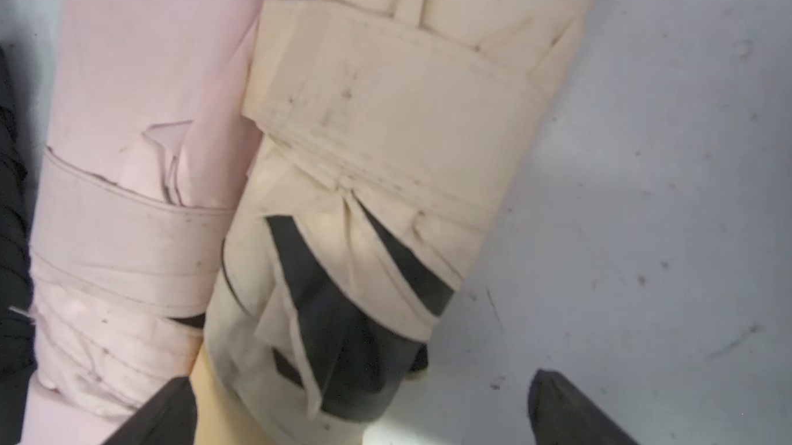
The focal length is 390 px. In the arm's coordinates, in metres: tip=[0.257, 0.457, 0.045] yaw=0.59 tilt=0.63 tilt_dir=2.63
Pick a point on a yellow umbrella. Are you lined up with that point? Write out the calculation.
Yellow umbrella: at (414, 104)
Going straight down, the gripper lands at: (363, 400)
Offset right in the picture ≈ 0.016 m
Offset up in the picture ≈ 0.062 m
Picture right, in the arm's axes = (cos(yaw), sin(yaw)) = (cos(0.59), sin(0.59)) = (0.831, 0.556)
Picture up, in the arm's axes = (-sin(yaw), cos(yaw)) = (-0.556, 0.831)
Move = offset right · picture right + offset up · picture up = 0.016 · (0.831, 0.556) + 0.062 · (-0.556, 0.831) = (-0.021, 0.060) m
New position = tip + move = (0.257, 0.457) + (-0.021, 0.060) = (0.236, 0.517) m
Length of the move = √((-0.021)² + 0.060²) = 0.064 m
Lined up (within 0.02 m)? 0.064 ≥ 0.02, so no
